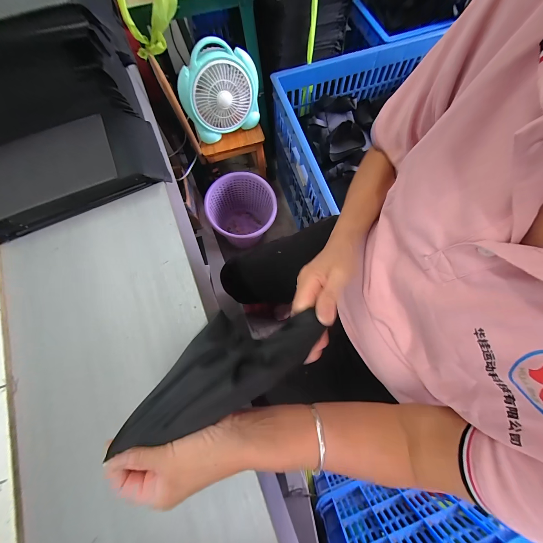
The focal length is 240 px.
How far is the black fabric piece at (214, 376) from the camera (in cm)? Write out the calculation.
Edges: (104, 461), (314, 310)
Actual size: about 26.3 cm
Size in the image = sqrt((314 - 104)^2 + (461 - 310)^2) = 259 px
Depth = focal length * actual size / size in the image = 240 * 26.3 / 259 = 24.4 cm
